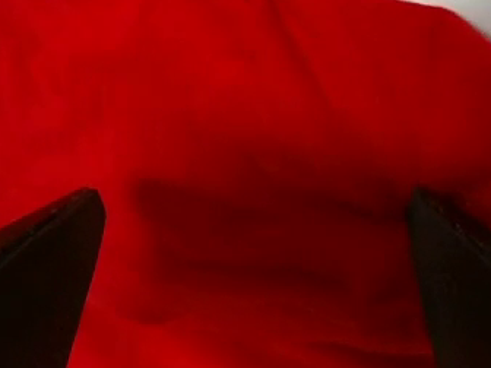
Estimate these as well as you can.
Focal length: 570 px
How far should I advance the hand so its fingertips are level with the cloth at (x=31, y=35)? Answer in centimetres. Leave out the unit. 4.9
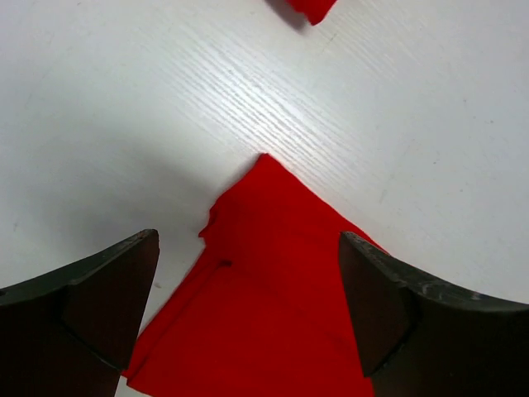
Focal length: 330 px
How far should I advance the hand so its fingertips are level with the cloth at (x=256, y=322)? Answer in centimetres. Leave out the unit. 1.7
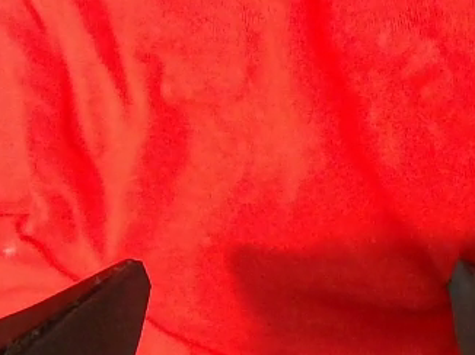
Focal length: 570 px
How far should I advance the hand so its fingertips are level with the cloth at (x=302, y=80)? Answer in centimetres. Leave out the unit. 3.4
